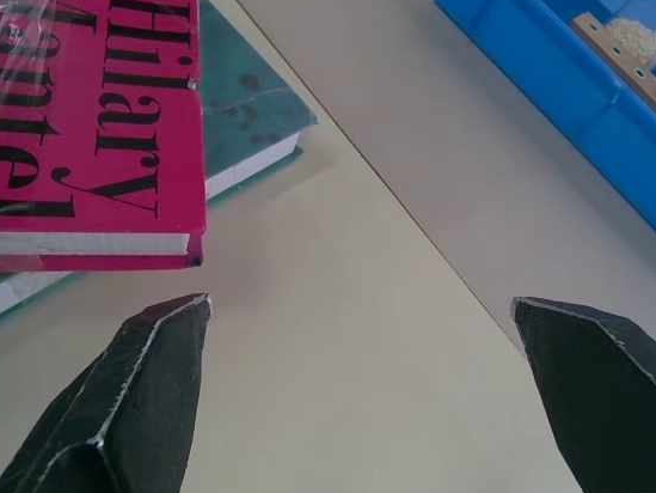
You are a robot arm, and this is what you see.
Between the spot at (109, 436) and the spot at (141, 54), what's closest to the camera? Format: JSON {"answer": "spot at (109, 436)"}
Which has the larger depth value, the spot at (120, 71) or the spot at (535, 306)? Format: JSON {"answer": "spot at (120, 71)"}
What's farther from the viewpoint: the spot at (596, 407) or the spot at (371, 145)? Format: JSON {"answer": "spot at (371, 145)"}
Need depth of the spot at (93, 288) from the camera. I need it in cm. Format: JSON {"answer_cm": 20.9}
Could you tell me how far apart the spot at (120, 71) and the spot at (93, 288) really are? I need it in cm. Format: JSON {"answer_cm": 9.5}
